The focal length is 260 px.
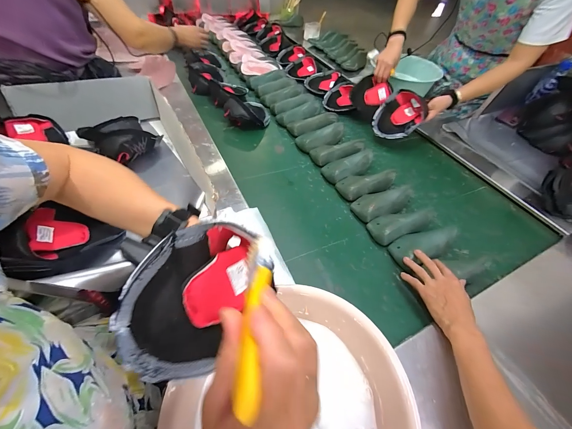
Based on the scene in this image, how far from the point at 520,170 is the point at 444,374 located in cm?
86.2

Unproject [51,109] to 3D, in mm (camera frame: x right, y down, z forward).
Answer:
(-702, -315, 768)

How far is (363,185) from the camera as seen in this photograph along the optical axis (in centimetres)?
76.8

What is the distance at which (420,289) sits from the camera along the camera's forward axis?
21.50 inches

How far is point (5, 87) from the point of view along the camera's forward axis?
697 millimetres

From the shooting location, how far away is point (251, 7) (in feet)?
6.105

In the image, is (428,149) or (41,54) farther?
(428,149)

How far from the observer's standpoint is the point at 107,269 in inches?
18.42

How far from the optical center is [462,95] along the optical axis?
0.916 meters

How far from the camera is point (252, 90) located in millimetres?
1184

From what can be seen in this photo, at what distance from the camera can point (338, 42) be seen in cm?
151.3

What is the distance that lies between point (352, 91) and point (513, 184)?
692 millimetres

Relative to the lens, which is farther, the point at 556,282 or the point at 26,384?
the point at 556,282

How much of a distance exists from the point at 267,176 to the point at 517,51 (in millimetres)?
923

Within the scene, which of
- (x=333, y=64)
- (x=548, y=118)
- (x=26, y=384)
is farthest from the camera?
(x=333, y=64)

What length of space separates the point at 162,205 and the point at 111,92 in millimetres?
697

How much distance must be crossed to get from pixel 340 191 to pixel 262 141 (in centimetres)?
34.9

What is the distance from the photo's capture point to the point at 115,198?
1.121 feet

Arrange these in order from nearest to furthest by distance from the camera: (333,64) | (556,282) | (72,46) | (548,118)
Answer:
(556,282), (72,46), (548,118), (333,64)

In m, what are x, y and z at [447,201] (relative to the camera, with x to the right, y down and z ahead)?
(0.515, -0.040, 0.819)

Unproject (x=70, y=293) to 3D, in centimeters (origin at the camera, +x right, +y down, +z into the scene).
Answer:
(-38.6, 14.2, 45.9)

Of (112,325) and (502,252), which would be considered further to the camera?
(502,252)

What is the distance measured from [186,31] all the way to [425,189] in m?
1.153
